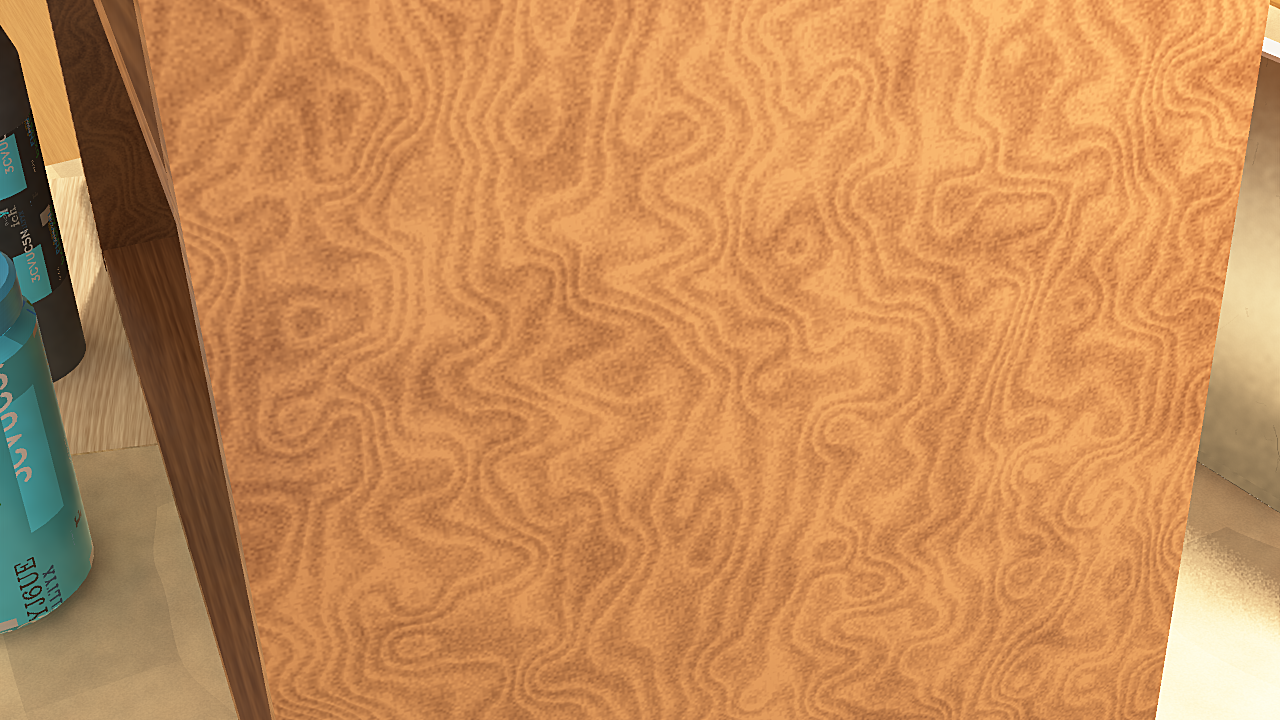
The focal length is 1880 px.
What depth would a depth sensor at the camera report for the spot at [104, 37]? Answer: approx. 82.2 cm
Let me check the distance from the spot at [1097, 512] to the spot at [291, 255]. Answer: approx. 23.1 cm
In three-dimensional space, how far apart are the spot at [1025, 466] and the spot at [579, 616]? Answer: approx. 11.9 cm
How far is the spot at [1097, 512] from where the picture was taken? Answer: approx. 48.8 cm
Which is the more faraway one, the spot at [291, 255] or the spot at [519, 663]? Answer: the spot at [519, 663]
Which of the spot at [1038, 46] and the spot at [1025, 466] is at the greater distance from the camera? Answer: the spot at [1025, 466]
